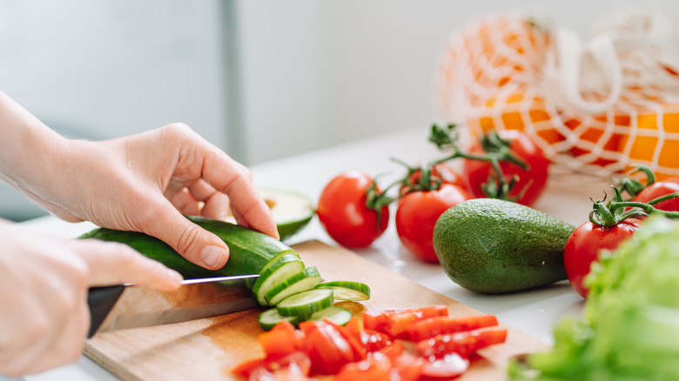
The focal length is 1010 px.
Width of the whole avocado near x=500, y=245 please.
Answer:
6.1 centimetres
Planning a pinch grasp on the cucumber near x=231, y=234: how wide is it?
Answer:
3.9 centimetres
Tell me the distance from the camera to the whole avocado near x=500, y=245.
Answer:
66.5 centimetres
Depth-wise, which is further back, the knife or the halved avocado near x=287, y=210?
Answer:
the halved avocado
